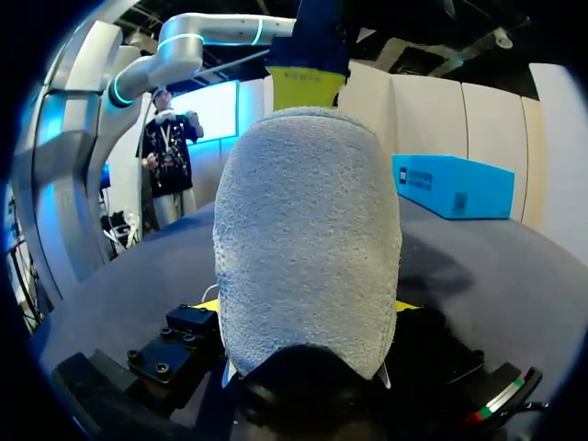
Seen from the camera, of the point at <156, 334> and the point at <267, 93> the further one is the point at <267, 93>.
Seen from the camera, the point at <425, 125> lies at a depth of 1.46 meters.
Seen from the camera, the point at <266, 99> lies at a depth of 1.69 meters.
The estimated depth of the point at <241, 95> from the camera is 1.63 meters.
